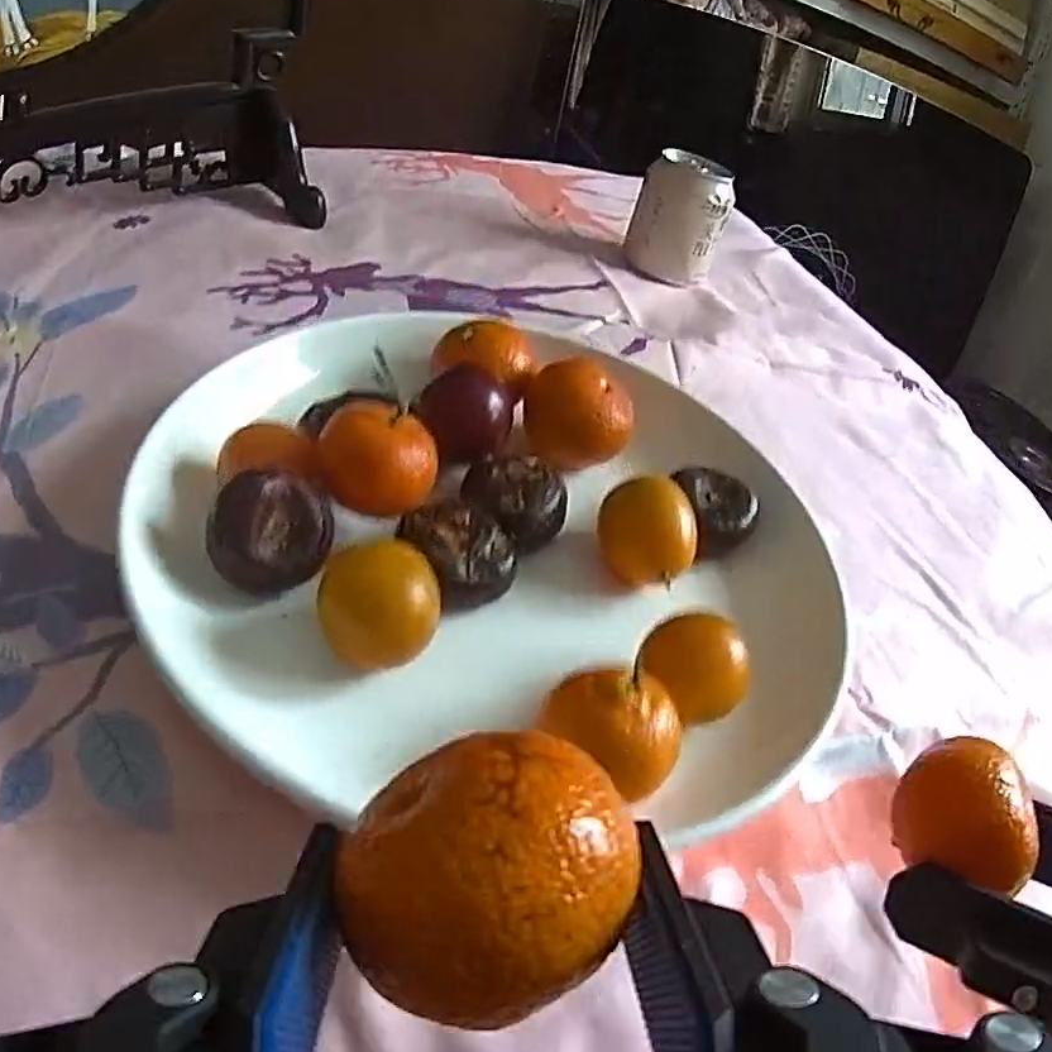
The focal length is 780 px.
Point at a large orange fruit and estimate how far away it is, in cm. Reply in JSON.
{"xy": [489, 875], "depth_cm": 9.2}
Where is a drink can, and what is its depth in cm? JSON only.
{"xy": [685, 196], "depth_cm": 44.5}
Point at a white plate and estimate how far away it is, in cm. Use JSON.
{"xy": [250, 669], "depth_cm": 22.4}
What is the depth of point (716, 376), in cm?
40.2
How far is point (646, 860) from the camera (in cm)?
10.9
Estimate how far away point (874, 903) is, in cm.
22.1
